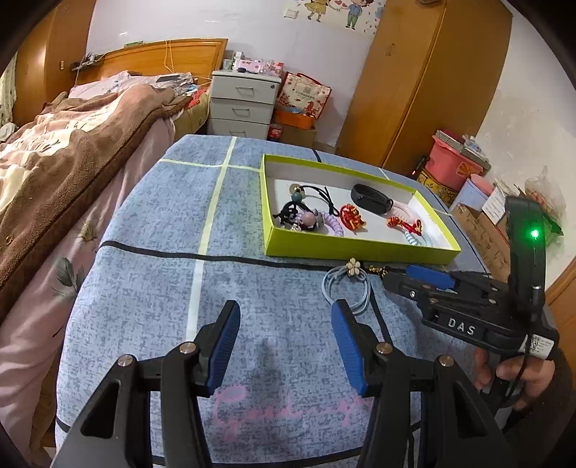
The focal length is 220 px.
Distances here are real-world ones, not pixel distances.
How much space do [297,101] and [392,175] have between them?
1277 millimetres

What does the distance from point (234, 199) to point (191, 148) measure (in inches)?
6.11

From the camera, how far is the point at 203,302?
0.15 m

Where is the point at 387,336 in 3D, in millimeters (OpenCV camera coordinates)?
(89, 77, 166)

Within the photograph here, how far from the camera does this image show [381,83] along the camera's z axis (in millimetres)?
1000

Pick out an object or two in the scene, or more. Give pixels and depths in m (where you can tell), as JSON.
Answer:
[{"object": "brown blanket", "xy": [64, 162]}, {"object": "wooden wardrobe", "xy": [420, 90], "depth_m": 0.713}, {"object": "lime-green tray", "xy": [359, 248], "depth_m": 0.205}, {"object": "pink bucket", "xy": [455, 165], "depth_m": 0.808}, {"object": "cream flower", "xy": [346, 288], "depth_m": 0.195}]

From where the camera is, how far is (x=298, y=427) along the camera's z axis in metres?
0.10

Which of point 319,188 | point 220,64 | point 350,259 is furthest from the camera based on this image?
point 220,64

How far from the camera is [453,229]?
1.163 feet

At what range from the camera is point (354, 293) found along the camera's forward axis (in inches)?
7.59

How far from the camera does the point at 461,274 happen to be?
0.17 m

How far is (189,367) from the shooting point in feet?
0.22

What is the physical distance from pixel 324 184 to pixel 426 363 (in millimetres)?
285

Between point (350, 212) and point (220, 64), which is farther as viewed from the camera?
point (220, 64)

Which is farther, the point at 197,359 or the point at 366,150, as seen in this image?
the point at 366,150

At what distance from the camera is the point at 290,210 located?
0.23 metres

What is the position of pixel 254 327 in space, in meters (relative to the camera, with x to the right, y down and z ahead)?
(-0.021, 0.057, 0.151)

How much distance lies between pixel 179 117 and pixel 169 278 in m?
0.96
